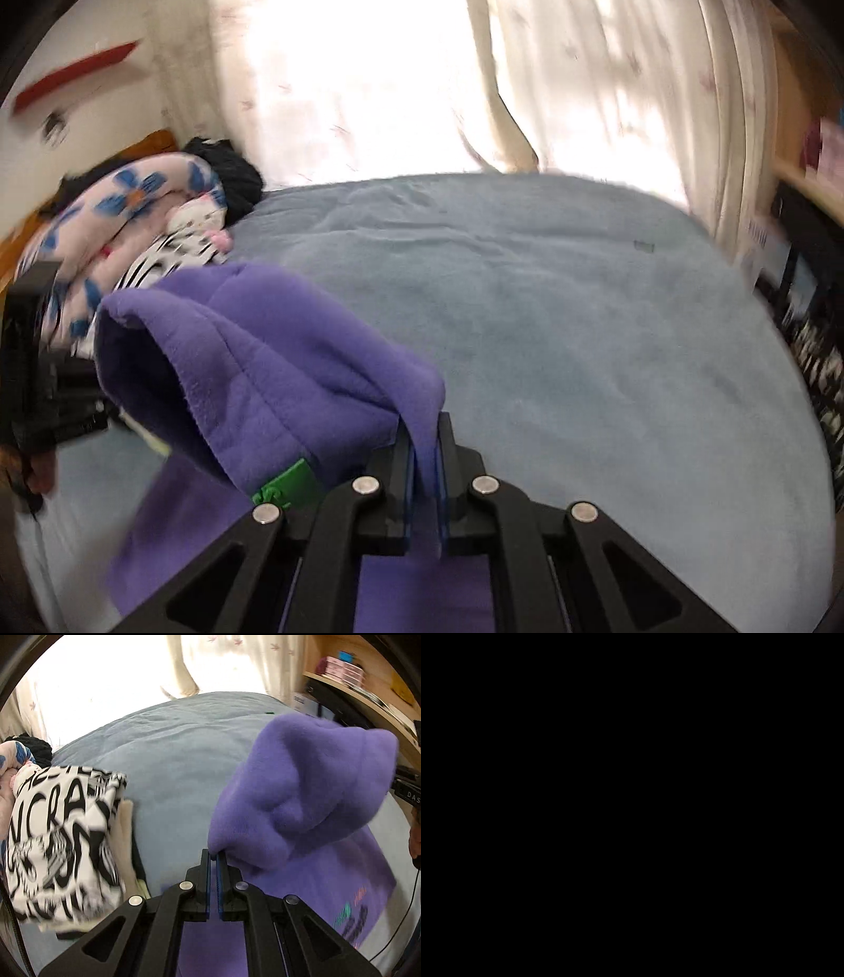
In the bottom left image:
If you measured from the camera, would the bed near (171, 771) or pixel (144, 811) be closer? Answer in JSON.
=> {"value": "pixel (144, 811)"}
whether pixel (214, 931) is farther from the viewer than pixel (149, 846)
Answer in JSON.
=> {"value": false}
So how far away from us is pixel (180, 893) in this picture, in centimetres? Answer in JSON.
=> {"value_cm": 7.2}
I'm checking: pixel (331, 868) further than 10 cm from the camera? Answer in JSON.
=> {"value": true}
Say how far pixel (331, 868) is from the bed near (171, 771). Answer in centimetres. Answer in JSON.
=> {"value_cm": 40.3}
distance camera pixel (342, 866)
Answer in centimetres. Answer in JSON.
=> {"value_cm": 21.3}
